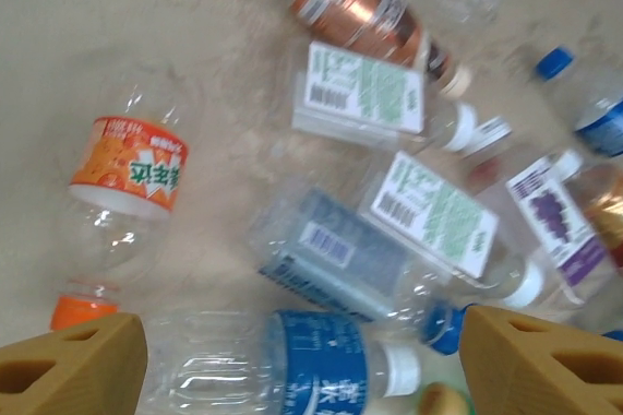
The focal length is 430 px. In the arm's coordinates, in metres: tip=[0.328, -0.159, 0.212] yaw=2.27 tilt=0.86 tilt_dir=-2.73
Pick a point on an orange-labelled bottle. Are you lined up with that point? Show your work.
Orange-labelled bottle: pixel (126, 186)
Going straight down, the gripper lands at: (212, 328)
Error right in the image: about -0.051 m
Error up in the image: about 0.069 m
Image right, in the arm's axes = (cos(yaw), sin(yaw)) = (cos(2.27), sin(2.27)) = (-0.644, 0.765)
Image up, in the arm's axes = (-sin(yaw), cos(yaw)) = (-0.765, -0.644)
Move = error right * image right + error up * image up = -0.051 * (-0.644, 0.765) + 0.069 * (-0.765, -0.644) = (-0.020, -0.083) m
Goal = tip + move = (0.328, -0.159) + (-0.020, -0.083) = (0.308, -0.242) m
Distance to move = sqrt((-0.020)^2 + (-0.083)^2) = 0.085 m
Lined up (within 0.02 m)? 0.085 >= 0.02, so no
